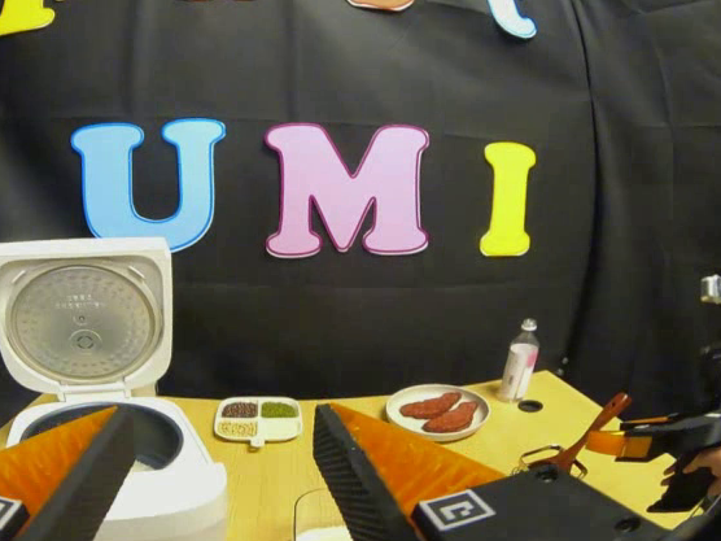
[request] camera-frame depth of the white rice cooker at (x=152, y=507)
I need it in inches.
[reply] 10.7
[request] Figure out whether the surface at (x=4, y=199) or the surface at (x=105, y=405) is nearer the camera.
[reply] surface at (x=105, y=405)
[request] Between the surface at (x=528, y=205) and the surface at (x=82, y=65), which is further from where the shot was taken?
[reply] surface at (x=528, y=205)
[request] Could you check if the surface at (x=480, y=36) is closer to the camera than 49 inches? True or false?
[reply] True.
